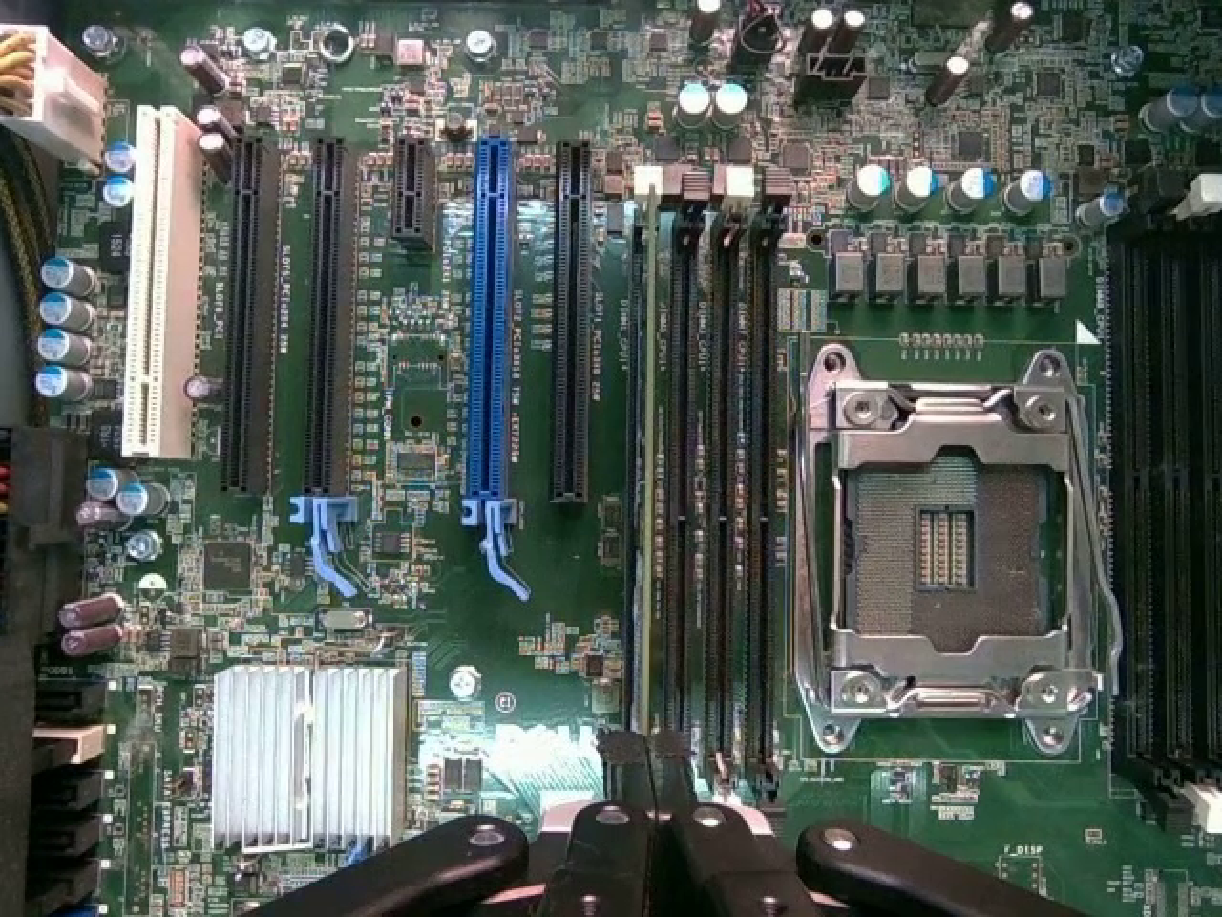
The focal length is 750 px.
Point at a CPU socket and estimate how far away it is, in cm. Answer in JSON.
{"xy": [951, 583], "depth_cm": 18.9}
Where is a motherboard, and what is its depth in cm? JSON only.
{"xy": [541, 377], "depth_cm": 19.3}
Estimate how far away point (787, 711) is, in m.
0.19
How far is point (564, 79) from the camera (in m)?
0.20
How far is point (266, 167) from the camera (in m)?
0.19
